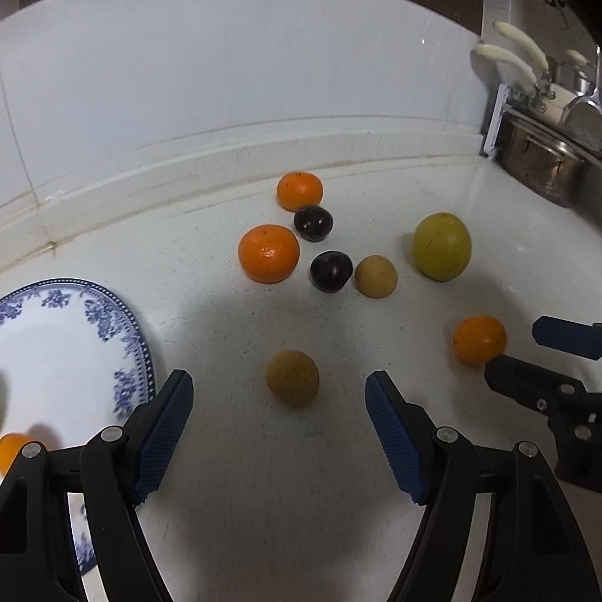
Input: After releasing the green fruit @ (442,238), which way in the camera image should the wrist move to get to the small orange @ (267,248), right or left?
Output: left
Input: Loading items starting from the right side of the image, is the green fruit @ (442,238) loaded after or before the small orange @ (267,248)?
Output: before
